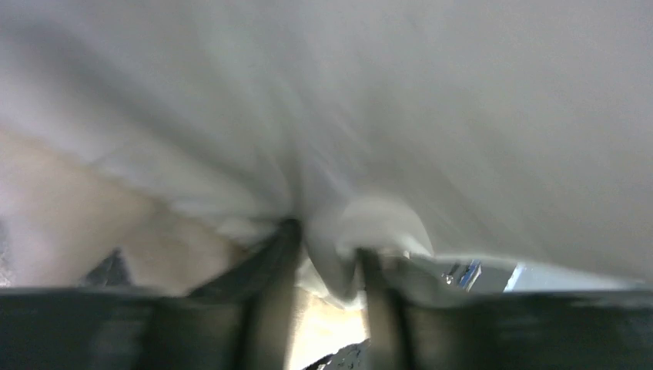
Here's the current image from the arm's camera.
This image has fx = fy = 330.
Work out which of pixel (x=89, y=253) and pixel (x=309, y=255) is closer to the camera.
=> pixel (x=89, y=253)
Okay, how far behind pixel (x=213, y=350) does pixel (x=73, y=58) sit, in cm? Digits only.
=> 5.5
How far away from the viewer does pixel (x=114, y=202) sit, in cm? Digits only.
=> 10.8
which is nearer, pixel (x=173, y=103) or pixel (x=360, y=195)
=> pixel (x=173, y=103)
